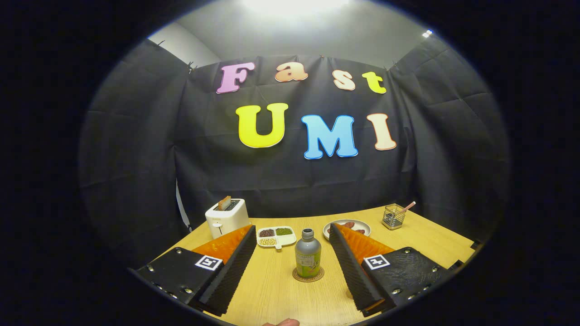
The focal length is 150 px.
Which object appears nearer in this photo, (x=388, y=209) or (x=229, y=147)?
(x=388, y=209)

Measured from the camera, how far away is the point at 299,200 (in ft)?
2.708

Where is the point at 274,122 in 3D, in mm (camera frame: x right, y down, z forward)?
(-115, -309, 820)

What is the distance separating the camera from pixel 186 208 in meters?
0.752

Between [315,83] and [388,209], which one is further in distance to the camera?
[315,83]

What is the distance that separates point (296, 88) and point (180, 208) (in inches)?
46.76

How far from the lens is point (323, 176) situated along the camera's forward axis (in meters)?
0.846

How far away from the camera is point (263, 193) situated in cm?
80.4

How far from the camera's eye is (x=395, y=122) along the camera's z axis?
0.920 metres

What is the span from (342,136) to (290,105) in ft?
1.277

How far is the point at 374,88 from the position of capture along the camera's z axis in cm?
91.5

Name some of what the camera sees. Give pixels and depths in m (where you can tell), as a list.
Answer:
- white plate (360, 224): 0.571 m
- round coaster (309, 280)
- bottle (308, 253): 0.254 m
- white tray (276, 237): 0.505 m
- small wire basket (393, 216)
- white toaster (226, 217): 0.437 m

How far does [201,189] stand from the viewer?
763 millimetres

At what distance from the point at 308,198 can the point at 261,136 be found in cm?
48.3

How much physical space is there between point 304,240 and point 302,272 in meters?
0.129

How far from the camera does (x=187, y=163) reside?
746 millimetres

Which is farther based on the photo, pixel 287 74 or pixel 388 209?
pixel 287 74

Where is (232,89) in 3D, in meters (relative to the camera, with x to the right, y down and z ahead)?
(-0.417, -0.610, 0.794)
